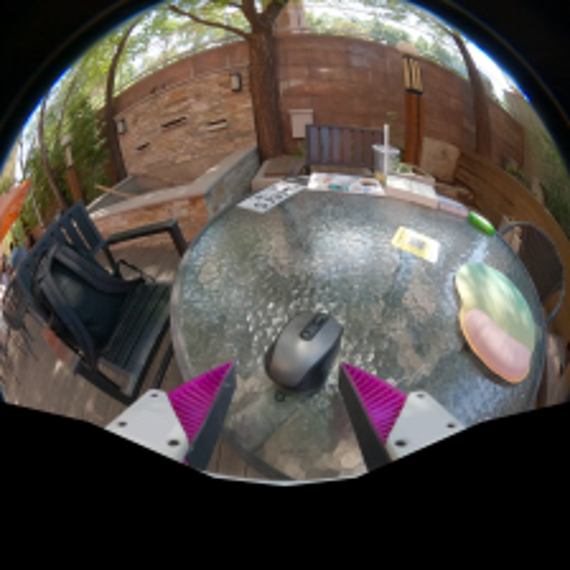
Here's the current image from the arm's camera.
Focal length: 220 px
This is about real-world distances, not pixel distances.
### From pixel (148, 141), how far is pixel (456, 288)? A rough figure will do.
4360 millimetres.

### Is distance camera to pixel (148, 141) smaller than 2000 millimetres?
No.

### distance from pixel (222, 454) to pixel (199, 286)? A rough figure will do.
885 millimetres.

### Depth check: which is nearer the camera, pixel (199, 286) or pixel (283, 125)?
Pixel (199, 286).

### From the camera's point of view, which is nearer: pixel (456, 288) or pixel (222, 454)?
Pixel (456, 288).

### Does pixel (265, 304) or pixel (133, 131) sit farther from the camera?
Pixel (133, 131).

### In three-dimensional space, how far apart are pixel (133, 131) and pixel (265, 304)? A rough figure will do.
4435 millimetres.

